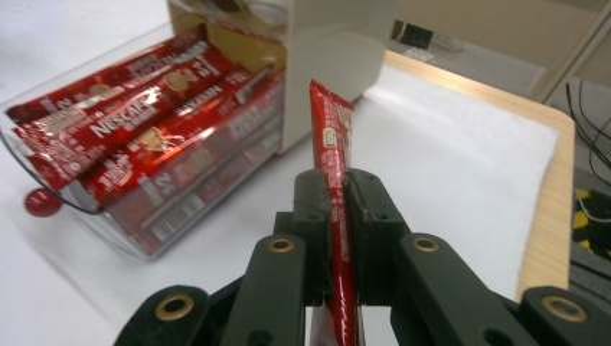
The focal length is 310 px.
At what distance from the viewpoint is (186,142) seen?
169 mm

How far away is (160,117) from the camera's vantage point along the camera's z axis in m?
0.211

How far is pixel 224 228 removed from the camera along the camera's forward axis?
212mm

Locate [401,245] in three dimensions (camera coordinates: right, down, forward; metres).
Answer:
(0.022, 0.016, 0.071)

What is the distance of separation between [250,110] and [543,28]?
1561mm

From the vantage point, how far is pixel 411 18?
60.93 inches

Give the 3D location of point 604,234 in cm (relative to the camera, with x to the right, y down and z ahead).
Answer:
(113.0, 22.6, 117.1)

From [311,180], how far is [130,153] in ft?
0.507

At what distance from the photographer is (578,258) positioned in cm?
109.6

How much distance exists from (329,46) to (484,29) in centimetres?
150.8

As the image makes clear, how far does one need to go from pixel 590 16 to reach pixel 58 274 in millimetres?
1666

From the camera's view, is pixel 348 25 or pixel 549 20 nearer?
pixel 348 25

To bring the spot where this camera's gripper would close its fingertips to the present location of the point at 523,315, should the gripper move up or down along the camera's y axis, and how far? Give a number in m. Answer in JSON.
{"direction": "down", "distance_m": 0.017}

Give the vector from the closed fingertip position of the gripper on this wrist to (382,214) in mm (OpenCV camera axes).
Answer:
(11, 2, -34)

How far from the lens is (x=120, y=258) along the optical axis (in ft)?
0.624

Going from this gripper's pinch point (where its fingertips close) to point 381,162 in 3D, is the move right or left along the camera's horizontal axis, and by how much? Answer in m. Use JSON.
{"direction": "right", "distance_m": 0.058}

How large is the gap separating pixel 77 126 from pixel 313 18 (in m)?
0.161

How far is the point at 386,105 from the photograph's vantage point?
0.339 m

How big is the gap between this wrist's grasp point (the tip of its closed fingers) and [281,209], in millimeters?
121

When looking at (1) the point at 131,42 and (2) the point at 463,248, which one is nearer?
(2) the point at 463,248

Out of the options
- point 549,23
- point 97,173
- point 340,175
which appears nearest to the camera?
point 340,175

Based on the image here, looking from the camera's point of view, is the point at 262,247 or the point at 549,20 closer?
the point at 262,247

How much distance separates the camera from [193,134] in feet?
0.604

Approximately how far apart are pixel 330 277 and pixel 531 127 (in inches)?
14.10

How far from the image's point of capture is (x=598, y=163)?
4.947 feet

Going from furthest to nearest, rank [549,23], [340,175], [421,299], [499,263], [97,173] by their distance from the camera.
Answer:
[549,23], [499,263], [97,173], [340,175], [421,299]

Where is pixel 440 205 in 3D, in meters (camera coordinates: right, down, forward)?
(0.107, 0.025, 0.246)
